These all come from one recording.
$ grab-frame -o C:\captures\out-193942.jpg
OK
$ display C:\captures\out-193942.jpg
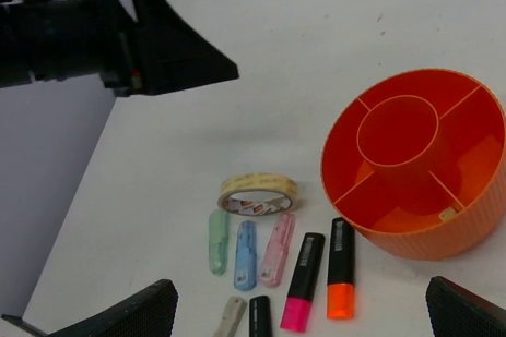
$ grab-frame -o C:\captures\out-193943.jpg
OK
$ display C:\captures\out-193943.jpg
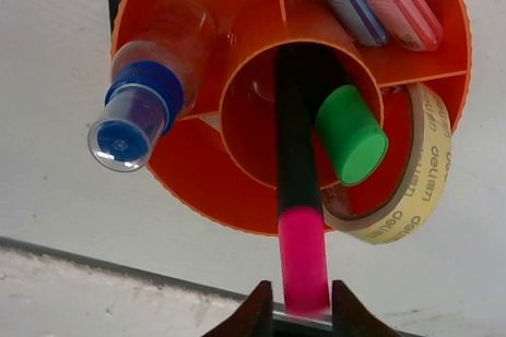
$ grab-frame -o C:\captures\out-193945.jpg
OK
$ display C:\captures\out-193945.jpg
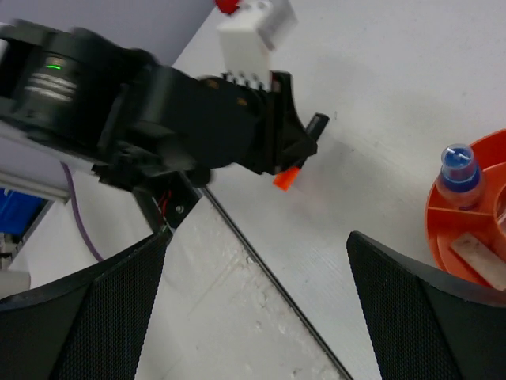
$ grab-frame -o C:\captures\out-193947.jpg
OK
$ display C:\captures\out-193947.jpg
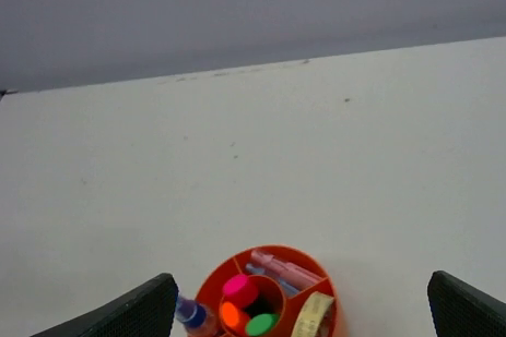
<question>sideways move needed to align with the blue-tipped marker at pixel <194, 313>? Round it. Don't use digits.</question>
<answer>Four inches left</answer>
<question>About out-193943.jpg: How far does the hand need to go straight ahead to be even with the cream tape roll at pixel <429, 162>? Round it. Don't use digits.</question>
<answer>Two inches</answer>
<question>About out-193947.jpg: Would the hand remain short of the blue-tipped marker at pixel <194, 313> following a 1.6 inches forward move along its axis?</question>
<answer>Yes</answer>
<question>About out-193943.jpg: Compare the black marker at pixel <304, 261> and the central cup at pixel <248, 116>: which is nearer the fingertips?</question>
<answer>The black marker</answer>
